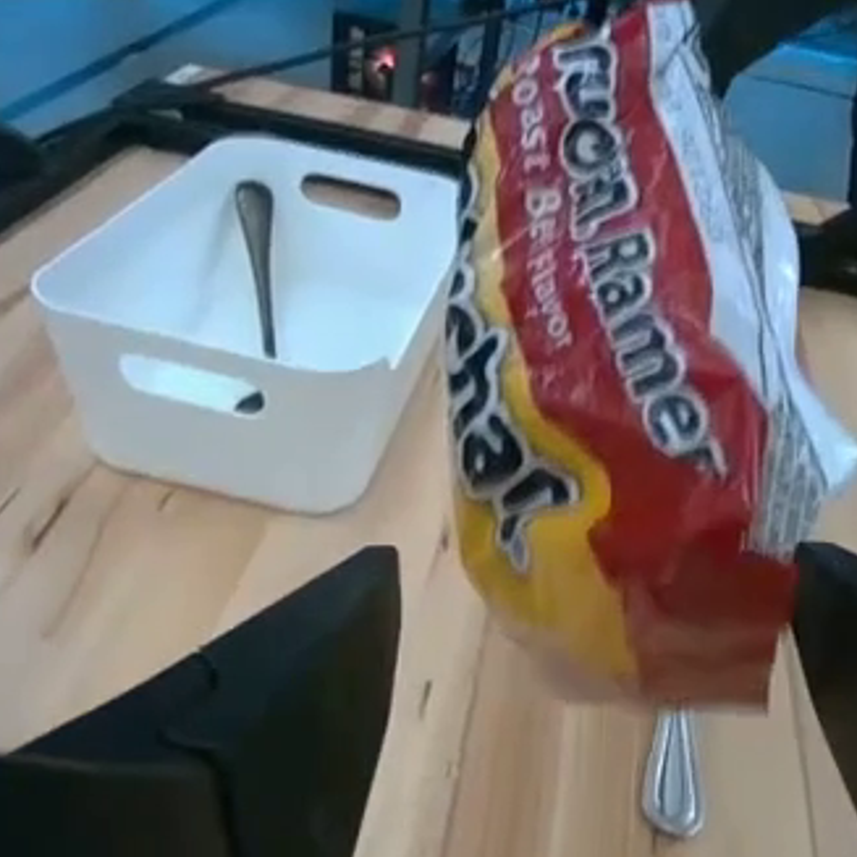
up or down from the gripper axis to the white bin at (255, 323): down
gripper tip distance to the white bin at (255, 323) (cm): 38.7
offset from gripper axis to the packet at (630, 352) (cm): right by 0.2 / up by 2.9
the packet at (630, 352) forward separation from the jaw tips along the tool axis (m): 0.005
